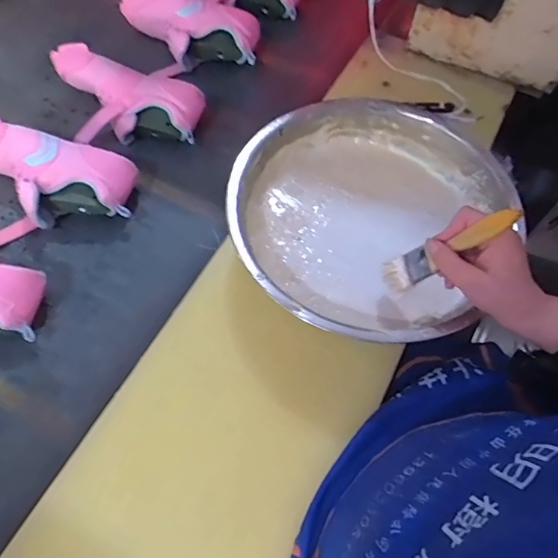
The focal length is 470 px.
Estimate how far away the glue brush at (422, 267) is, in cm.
46.3
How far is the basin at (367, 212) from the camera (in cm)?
57.7
